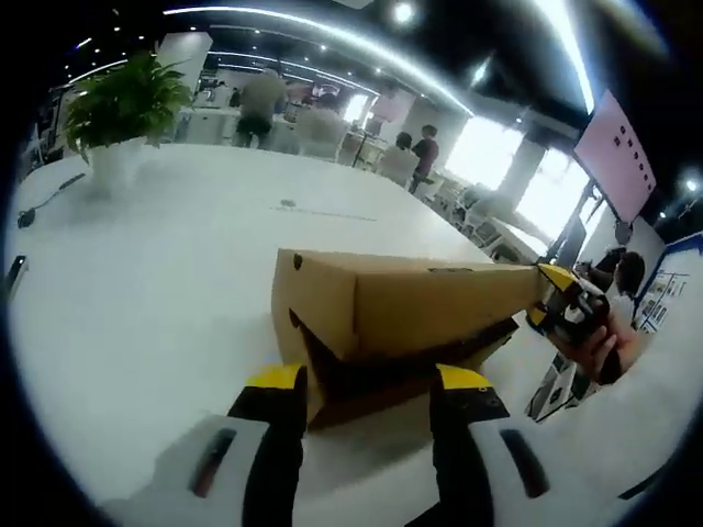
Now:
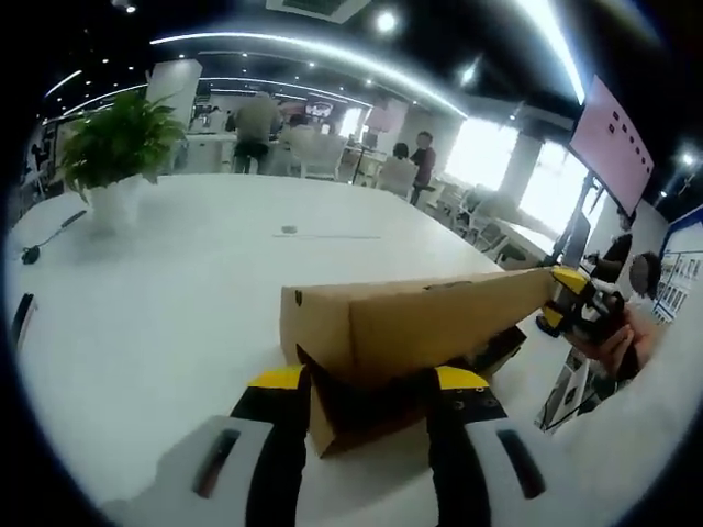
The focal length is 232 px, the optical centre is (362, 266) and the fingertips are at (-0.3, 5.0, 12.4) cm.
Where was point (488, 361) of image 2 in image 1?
[478, 345]
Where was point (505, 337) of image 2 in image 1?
[499, 326]
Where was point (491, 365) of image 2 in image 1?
[481, 349]
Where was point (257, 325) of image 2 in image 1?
[249, 291]
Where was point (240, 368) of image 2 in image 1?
[228, 333]
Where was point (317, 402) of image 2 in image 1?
[311, 370]
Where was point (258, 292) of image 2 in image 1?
[253, 260]
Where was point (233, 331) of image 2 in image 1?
[224, 296]
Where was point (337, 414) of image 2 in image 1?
[329, 379]
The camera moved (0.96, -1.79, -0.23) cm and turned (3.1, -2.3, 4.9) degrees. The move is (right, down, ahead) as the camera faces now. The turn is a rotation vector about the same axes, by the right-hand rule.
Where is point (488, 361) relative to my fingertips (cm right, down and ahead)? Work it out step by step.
In image 1: (478, 345)
Lens distortion: too large to triangulate
Depth ≈ 24.1 cm
Right of the camera ≈ 15.6 cm
Down from the camera ≈ 11.9 cm
From the fingertips = (right, down, depth) - fingertips = (15.6, 11.9, 24.1) - (-0.3, 5.0, 12.4) = (15.9, 6.9, 11.7) cm
Between the fingers? no
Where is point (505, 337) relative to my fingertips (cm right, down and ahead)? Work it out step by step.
In image 1: (499, 326)
Lens distortion: too large to triangulate
Depth ≈ 27.8 cm
Right of the camera ≈ 20.7 cm
Down from the camera ≈ 10.3 cm
From the fingertips = (right, down, depth) - fingertips = (20.7, 10.3, 27.8) - (-0.3, 5.0, 12.4) = (21.0, 5.3, 15.4) cm
Between the fingers? no
